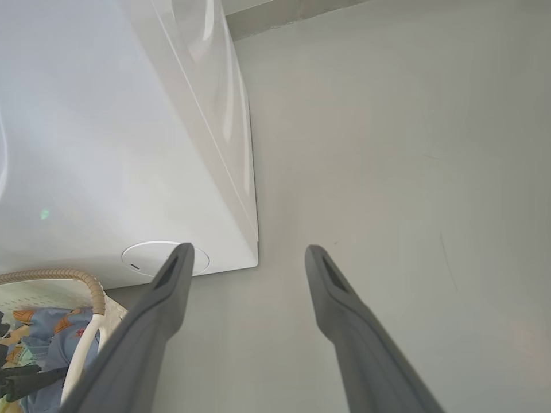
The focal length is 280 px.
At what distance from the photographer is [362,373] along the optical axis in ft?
0.21

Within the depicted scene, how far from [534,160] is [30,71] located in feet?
1.83

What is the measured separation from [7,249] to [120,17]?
0.30 meters

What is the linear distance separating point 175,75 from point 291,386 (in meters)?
0.32

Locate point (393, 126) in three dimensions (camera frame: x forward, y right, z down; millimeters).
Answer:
(502, 198, -136)

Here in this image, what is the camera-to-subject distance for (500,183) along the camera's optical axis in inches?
15.80

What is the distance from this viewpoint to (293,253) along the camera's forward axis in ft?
1.30

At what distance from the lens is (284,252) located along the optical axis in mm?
399

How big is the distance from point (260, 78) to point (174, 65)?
550 mm

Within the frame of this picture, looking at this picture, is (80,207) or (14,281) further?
(14,281)

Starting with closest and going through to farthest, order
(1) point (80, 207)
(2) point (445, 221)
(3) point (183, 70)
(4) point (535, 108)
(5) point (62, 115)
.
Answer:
(5) point (62, 115), (3) point (183, 70), (1) point (80, 207), (2) point (445, 221), (4) point (535, 108)

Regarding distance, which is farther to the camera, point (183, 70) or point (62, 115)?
point (183, 70)

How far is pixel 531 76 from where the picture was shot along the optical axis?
0.51 m

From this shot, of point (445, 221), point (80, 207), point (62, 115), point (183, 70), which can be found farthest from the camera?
point (445, 221)

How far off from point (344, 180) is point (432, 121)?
183 mm

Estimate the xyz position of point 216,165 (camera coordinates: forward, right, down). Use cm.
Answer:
(24.2, -5.1, -3.6)

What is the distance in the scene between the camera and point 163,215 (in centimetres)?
24.8

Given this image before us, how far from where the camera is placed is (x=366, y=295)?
1.144 feet

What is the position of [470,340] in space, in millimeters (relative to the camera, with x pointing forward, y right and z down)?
(306, 197, 137)

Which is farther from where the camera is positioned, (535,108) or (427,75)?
(427,75)

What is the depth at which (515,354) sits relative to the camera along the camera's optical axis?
29.2 centimetres

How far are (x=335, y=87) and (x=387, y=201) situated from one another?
0.30 meters

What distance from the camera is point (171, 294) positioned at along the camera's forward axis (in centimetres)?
7.5
